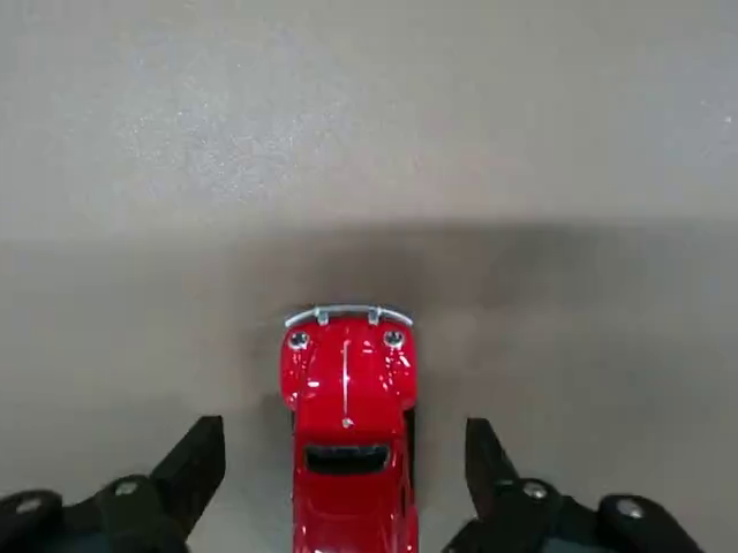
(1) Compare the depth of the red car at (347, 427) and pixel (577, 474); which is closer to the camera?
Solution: The red car at (347, 427), I think.
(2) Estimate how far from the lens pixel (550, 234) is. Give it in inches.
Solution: It's roughly 6.0 in from the lens.
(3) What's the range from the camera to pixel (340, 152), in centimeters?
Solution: Pixel (340, 152) sits about 15.0 cm away.
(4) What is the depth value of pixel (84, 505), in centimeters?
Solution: Estimated at 10.1 cm.
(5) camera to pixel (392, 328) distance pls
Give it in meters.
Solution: 0.146 m.
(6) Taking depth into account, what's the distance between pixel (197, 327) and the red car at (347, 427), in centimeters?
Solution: Just about 6.9 cm.
